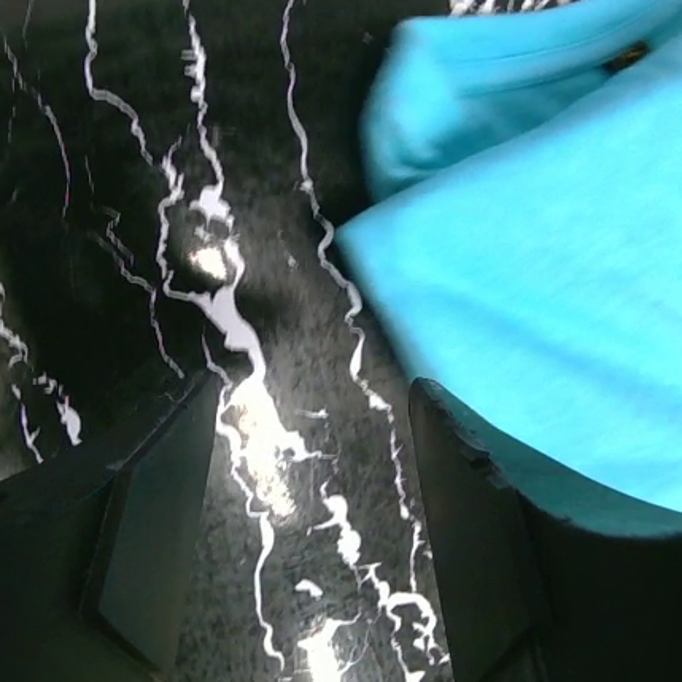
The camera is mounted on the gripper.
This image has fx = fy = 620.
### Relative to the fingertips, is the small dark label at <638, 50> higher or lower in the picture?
higher

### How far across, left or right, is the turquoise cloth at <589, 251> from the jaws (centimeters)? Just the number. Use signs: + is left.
-8.6

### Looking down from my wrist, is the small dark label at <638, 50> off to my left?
no

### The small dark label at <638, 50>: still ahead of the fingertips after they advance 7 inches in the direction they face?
no

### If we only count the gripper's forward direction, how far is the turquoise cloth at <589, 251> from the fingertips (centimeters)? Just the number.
5.9

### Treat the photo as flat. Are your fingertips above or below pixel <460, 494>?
above

